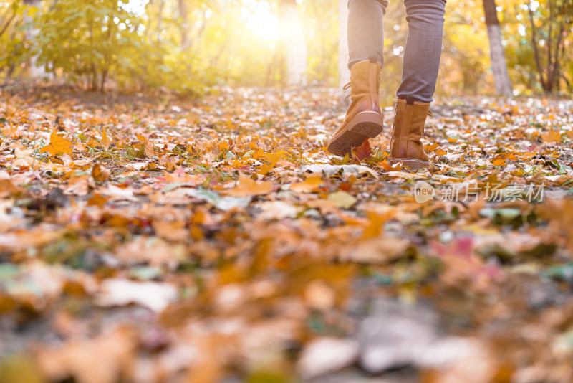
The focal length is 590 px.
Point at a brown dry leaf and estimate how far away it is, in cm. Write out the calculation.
Position in the image: (377, 250)
Endpoints: (341, 257), (408, 244)
Size in pixels = √((408 − 341)² + (257 − 244)²) = 68 px
Actual size ≈ 10.5 cm
Distance = focal length × actual size ÷ size in pixels = 590 × 10.5 ÷ 68 = 91.1 cm
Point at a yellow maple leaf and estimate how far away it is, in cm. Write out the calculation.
Position in the image: (249, 187)
Endpoints: (225, 193), (272, 186)
Size in pixels = √((272 − 225)² + (193 − 186)²) = 48 px
Actual size ≈ 9.4 cm
Distance = focal length × actual size ÷ size in pixels = 590 × 9.4 ÷ 48 = 115.5 cm
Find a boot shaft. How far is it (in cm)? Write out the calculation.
Position in the image: (409, 130)
Endpoints: (405, 158), (415, 102)
Size in pixels = √((415 − 405)² + (158 − 102)²) = 57 px
Actual size ≈ 14.5 cm
Distance = focal length × actual size ÷ size in pixels = 590 × 14.5 ÷ 57 = 150.1 cm
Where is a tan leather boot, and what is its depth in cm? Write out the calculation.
Position in the image: (359, 109)
Endpoints: (344, 155), (374, 58)
Size in pixels = √((374 − 344)² + (155 − 58)²) = 102 px
Actual size ≈ 26.0 cm
Distance = focal length × actual size ÷ size in pixels = 590 × 26.0 ÷ 102 = 150.4 cm
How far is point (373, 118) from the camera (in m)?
1.479
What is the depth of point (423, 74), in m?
1.454
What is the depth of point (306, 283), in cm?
82.2
